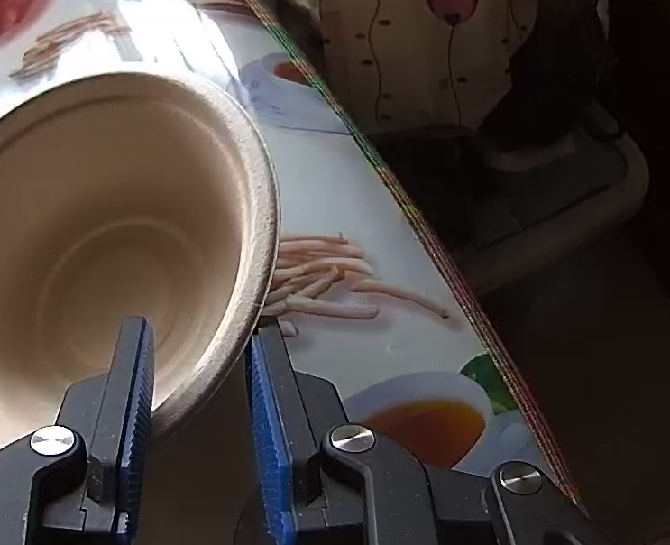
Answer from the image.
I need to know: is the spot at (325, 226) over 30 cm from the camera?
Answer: no
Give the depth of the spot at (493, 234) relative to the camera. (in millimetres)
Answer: 578 mm
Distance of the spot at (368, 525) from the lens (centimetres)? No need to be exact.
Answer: 7 cm
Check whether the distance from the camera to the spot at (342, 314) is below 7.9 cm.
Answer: no
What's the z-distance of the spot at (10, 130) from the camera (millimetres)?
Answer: 163 mm
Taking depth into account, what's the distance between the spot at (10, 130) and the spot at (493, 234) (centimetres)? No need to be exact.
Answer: 50 cm
